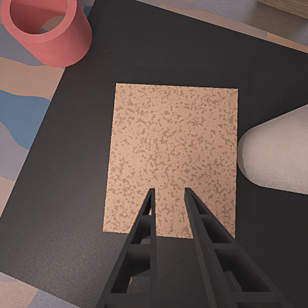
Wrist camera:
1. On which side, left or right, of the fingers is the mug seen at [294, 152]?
Right
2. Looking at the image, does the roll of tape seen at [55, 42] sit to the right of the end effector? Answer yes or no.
No
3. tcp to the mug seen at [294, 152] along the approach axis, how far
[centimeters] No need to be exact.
3 centimeters
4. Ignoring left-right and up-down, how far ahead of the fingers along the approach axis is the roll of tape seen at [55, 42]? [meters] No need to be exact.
0.16 meters
